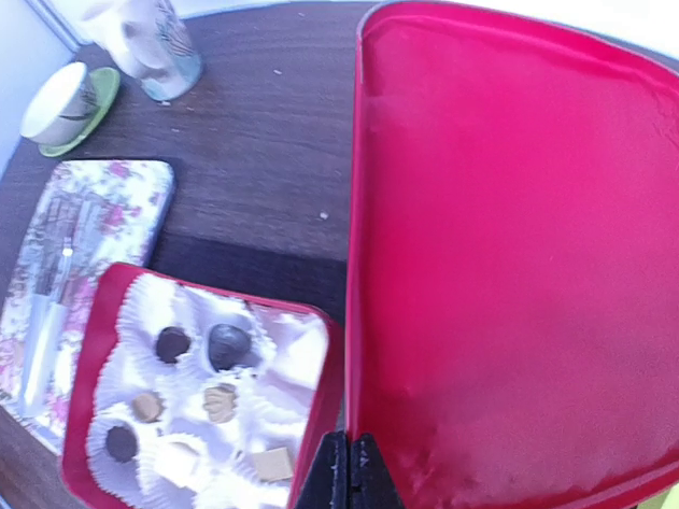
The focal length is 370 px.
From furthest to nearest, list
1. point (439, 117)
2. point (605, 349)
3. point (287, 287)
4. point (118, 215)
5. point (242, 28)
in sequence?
point (242, 28) → point (118, 215) → point (287, 287) → point (439, 117) → point (605, 349)

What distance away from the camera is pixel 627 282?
0.160 m

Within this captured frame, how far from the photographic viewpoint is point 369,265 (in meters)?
0.162

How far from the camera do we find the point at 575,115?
0.193 meters

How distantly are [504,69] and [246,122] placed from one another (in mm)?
231

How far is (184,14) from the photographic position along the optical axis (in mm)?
439

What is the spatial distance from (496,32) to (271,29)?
27.4cm

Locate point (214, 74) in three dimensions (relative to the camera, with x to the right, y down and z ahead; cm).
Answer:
(-14.2, -20.3, 36.2)

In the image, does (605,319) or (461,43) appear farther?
(461,43)

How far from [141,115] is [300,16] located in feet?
0.732

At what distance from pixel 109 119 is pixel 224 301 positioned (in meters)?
0.325

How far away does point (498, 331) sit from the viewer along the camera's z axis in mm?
155

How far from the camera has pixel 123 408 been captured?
0.759 feet

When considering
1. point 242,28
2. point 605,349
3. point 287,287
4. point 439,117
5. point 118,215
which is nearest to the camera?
point 605,349

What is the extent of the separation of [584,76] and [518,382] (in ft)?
0.727

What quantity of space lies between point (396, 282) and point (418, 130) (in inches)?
3.43

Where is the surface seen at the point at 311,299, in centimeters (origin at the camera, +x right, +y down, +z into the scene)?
(-2.0, 3.2, 25.7)

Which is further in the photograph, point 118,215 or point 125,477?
point 118,215

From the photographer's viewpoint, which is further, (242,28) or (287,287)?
(242,28)

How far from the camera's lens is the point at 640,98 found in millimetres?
202

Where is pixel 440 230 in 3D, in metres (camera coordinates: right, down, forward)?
(0.048, -0.011, 0.170)

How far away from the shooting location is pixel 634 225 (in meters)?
0.170

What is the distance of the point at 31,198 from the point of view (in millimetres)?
369
